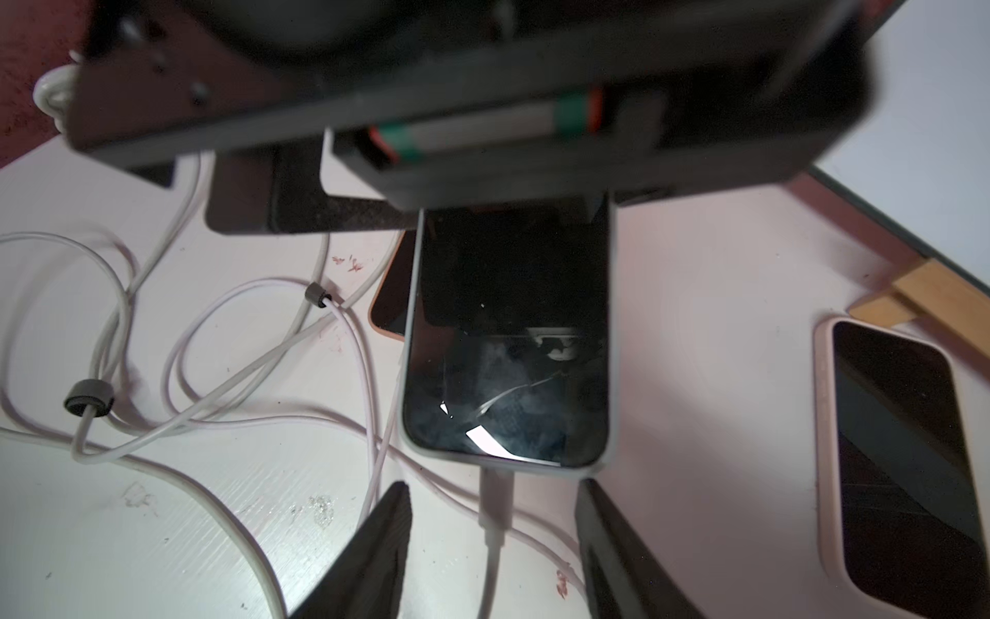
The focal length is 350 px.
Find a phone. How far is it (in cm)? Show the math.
Position in the image: (510, 342)
Opposite edges: (406, 338), (615, 339)
Span in pixels = sqrt((615 - 406)^2 + (339 - 338)^2) = 209 px
True span ≈ 7.1 cm
Depth = focal length * true span / span in pixels = 350 * 7.1 / 209 = 11.9 cm
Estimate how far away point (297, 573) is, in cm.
19.1
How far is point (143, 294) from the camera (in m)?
0.260
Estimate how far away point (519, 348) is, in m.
0.113
